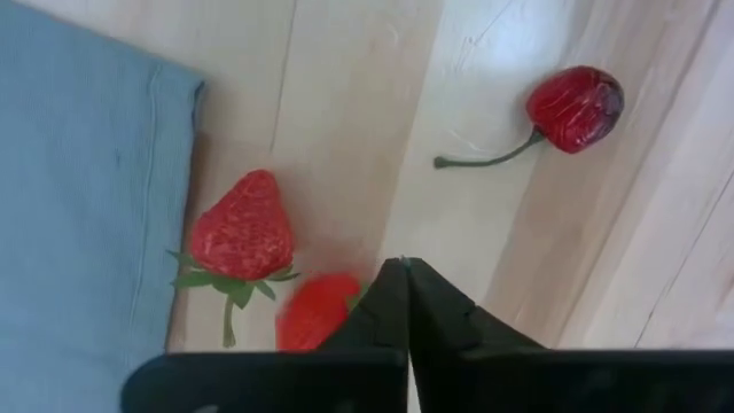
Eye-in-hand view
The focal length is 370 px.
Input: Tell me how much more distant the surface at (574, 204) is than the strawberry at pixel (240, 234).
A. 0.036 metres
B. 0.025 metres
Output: B. 0.025 metres
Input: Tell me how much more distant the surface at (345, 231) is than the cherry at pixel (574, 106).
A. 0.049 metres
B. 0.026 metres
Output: B. 0.026 metres
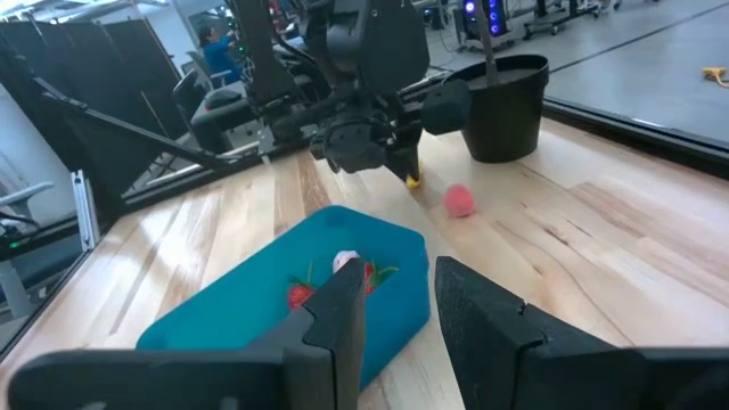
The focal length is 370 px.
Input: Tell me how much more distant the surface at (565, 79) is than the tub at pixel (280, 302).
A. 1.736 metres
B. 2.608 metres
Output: B. 2.608 metres
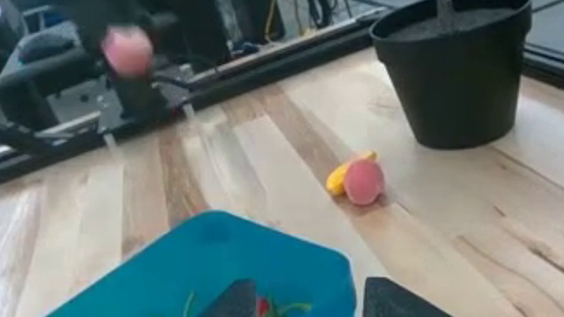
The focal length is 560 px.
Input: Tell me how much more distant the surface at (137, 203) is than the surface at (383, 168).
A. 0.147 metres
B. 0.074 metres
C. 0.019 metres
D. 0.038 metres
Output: B. 0.074 metres
